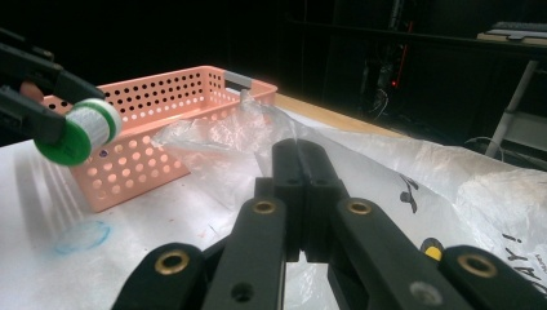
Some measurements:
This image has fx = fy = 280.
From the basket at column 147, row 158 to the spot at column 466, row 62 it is 166 centimetres.
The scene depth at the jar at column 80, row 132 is 20 centimetres.
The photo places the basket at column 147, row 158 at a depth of 32 centimetres.
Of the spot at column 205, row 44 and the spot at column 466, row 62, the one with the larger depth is the spot at column 466, row 62.
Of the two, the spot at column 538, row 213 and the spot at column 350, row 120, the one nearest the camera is the spot at column 538, row 213.
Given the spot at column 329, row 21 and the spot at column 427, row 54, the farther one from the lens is the spot at column 427, row 54.
